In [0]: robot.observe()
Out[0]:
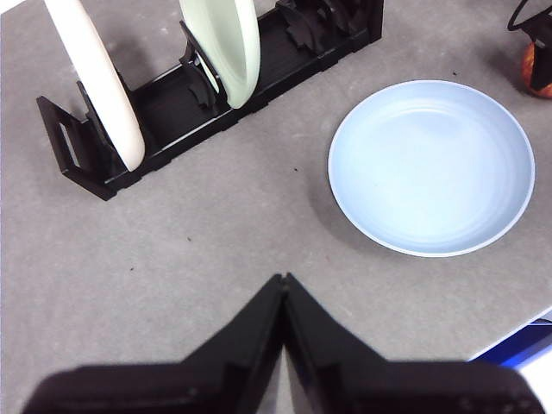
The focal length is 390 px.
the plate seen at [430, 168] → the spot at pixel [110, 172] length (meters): 0.370
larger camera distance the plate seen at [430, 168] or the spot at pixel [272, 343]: plate seen at [430, 168]
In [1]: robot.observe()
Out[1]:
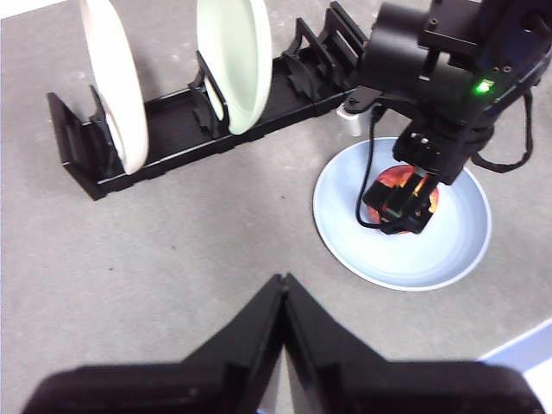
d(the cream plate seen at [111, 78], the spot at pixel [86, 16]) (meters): 0.134
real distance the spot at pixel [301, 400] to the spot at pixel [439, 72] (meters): 0.267
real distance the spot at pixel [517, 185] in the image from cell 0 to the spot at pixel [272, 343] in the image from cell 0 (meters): 0.377
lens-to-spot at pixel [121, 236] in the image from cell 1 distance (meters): 0.472
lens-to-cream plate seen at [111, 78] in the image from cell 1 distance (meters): 0.359
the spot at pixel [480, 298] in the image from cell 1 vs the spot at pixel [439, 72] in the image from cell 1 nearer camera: spot at pixel [439, 72] in the image from cell 1
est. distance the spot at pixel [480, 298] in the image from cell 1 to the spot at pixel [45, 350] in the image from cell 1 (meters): 0.465
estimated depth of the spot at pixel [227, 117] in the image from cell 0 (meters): 0.479
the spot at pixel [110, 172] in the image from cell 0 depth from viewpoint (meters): 0.475
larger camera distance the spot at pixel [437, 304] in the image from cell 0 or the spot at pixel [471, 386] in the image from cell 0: spot at pixel [437, 304] in the image from cell 0
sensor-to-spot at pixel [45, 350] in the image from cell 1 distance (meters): 0.411
